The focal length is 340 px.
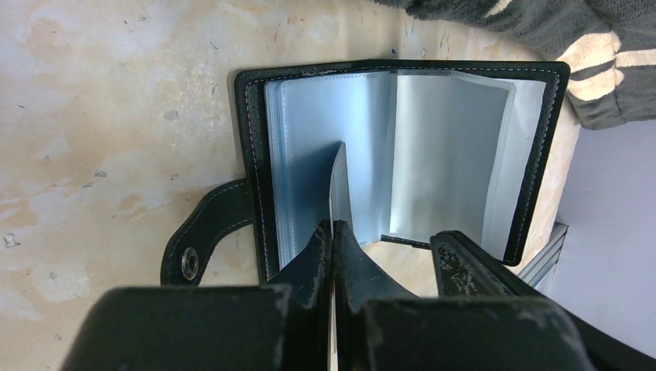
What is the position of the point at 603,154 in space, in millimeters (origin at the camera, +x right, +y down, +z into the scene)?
(412, -48, 504)

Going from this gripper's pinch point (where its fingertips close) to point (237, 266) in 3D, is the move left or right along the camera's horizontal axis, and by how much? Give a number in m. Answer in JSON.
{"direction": "left", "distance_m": 0.043}

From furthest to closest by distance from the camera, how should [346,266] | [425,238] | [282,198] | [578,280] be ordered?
[578,280]
[425,238]
[282,198]
[346,266]

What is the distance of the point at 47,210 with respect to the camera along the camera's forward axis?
98mm

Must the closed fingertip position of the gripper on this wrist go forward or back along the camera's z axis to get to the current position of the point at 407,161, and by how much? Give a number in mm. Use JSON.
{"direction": "forward", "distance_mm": 33}

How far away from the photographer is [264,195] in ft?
0.443

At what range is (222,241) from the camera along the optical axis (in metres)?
0.140

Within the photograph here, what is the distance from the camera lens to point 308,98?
0.136 m

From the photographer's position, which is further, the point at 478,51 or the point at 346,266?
the point at 478,51

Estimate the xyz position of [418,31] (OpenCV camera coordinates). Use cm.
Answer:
(4.6, -8.4, 18.0)

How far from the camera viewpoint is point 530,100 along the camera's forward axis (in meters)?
0.146

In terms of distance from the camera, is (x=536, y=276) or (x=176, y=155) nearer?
(x=176, y=155)

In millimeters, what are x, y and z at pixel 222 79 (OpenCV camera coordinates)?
(-40, -38, 120)

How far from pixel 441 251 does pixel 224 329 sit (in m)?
0.148

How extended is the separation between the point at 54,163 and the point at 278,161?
7.0cm

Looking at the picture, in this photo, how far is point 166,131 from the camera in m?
0.113

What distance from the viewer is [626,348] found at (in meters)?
0.128

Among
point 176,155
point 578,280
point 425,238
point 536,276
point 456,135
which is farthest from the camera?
point 578,280

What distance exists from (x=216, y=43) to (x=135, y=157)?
0.047m

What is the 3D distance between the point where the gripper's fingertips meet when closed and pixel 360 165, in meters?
0.040

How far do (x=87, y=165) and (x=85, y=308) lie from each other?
5.0cm

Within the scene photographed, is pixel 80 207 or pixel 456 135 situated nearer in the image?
pixel 80 207

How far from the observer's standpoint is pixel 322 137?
0.148 m

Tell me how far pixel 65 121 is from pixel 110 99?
0.013 metres

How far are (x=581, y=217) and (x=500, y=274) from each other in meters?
0.539

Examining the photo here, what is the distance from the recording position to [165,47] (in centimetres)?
10.5

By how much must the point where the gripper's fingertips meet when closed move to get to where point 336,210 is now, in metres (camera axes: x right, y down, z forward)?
(0.001, -0.007, 0.020)
